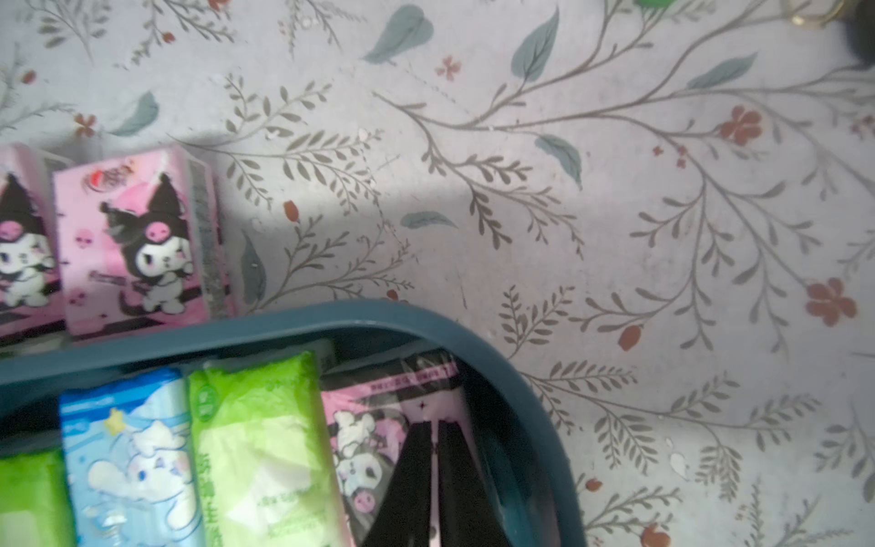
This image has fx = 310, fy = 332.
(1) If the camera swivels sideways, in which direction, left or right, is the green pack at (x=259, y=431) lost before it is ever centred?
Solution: right
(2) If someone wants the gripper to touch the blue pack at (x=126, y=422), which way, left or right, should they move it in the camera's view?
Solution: left
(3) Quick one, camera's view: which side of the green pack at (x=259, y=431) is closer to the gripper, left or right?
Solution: right
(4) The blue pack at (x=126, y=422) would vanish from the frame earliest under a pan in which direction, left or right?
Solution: right
